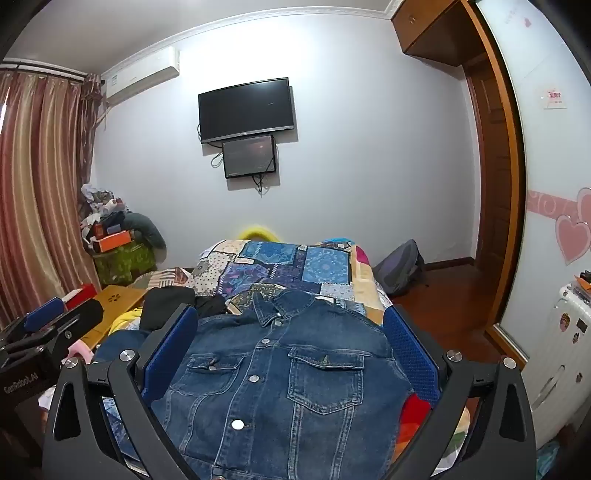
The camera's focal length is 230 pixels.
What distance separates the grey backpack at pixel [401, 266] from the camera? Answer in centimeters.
151.3cm
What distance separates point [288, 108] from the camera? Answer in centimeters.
144.6cm
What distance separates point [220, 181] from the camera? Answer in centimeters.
167.6cm
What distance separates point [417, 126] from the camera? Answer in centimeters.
148.0cm
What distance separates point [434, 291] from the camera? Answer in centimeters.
149.7cm
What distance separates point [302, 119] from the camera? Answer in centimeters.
152.1cm
